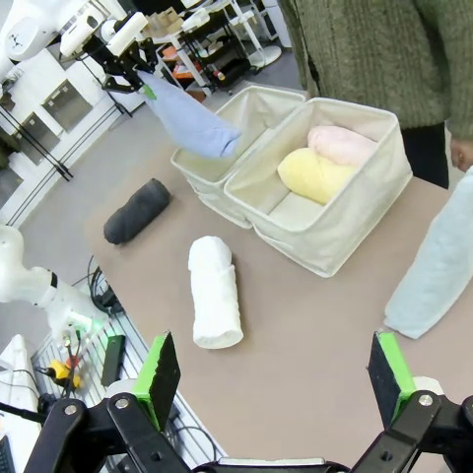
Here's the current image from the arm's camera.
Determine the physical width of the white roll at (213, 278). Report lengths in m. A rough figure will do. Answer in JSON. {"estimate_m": 0.08}
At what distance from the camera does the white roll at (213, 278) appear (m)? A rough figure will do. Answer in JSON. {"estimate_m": 0.63}
